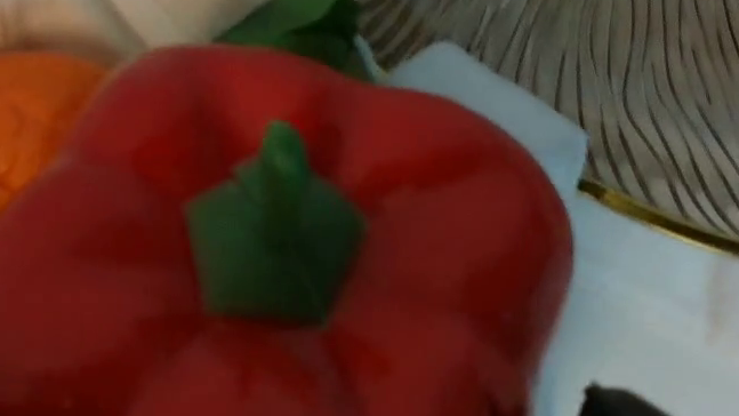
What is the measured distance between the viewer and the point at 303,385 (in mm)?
97

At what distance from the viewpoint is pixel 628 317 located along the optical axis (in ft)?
0.745

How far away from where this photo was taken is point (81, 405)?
0.095 metres

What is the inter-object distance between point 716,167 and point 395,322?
127 millimetres

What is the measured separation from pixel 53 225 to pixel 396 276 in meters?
0.036

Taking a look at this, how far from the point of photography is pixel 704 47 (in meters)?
0.224

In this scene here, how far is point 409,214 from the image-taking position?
0.112 m

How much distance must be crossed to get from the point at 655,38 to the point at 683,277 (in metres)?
0.050

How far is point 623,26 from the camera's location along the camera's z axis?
22.4cm

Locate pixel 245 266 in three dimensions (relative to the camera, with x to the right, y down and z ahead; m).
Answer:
(-0.012, 0.006, 0.102)

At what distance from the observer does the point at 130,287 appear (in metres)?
0.099

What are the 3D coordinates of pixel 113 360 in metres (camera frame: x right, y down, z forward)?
(-0.024, 0.015, 0.096)

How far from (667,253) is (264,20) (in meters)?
0.104

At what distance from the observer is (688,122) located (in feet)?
0.717

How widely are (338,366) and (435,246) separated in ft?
0.060

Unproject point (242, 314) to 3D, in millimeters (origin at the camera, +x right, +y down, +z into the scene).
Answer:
(-12, 11, 101)

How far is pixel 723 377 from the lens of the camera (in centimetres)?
22.6
